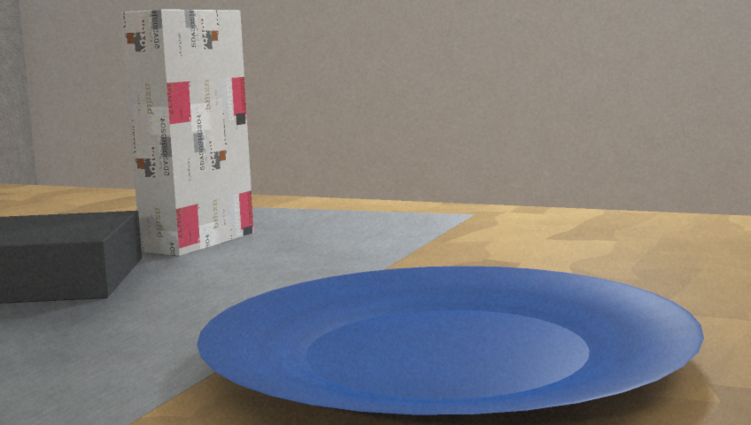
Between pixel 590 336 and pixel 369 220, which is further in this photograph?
pixel 369 220

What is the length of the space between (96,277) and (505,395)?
30.9 cm

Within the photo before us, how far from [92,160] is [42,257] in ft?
13.912

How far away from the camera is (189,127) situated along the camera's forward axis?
72.9 centimetres

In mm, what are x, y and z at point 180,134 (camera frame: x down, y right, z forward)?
(-58, -145, 721)

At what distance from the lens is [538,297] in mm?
538

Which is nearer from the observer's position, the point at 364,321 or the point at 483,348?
the point at 483,348

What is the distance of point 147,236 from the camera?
741mm

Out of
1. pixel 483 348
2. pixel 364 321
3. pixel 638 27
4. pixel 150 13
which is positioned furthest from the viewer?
pixel 638 27

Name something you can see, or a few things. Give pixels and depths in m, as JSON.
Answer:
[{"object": "plate", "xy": [450, 340], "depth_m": 0.487}]

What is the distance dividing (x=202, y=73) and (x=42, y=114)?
4.294 metres

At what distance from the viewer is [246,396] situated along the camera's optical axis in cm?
43.2

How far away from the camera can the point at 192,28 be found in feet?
2.384

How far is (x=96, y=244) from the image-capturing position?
60.6cm

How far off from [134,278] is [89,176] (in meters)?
4.221

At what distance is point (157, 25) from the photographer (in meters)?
0.701

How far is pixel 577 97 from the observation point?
373.2 cm

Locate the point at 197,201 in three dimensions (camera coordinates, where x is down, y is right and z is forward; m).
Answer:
(-0.008, -0.135, 0.742)
